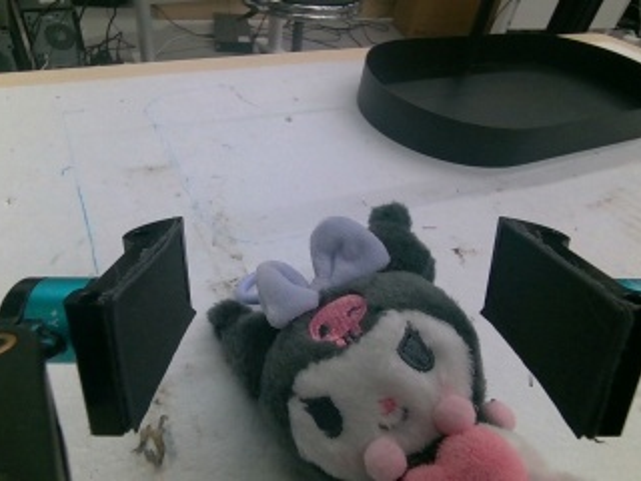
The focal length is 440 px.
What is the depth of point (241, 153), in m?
0.28
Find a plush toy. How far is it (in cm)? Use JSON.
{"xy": [351, 351], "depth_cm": 12.1}
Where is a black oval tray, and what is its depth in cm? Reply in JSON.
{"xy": [507, 101], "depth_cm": 38.2}
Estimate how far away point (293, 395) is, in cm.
12.3
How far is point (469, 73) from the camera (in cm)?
41.5
